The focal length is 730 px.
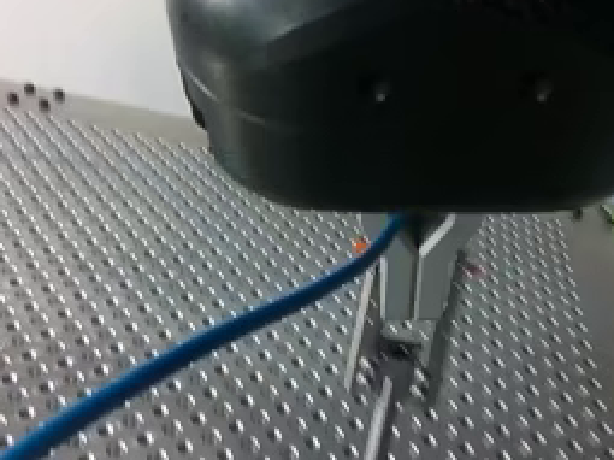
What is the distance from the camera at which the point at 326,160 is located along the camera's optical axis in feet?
0.299

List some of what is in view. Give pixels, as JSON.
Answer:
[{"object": "cable", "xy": [140, 376]}]

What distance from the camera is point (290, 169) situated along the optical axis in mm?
93

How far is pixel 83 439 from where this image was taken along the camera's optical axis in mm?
360

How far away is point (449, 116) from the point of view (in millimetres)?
86

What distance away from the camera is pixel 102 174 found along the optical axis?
606 mm

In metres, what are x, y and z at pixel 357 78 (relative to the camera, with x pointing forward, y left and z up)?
(0.083, -0.006, 0.017)

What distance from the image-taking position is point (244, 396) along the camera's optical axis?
39.7 centimetres

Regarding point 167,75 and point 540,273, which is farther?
point 167,75

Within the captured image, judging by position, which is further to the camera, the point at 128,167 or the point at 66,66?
the point at 66,66

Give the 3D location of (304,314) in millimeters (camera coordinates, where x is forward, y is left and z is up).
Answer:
(469, 2, -54)

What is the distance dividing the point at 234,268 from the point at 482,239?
0.693 ft

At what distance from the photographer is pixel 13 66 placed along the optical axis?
1.225m

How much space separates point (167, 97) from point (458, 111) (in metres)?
1.164

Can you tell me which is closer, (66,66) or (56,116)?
(56,116)

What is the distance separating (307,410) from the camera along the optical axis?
0.392 m

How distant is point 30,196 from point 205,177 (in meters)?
0.138

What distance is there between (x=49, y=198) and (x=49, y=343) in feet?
0.569
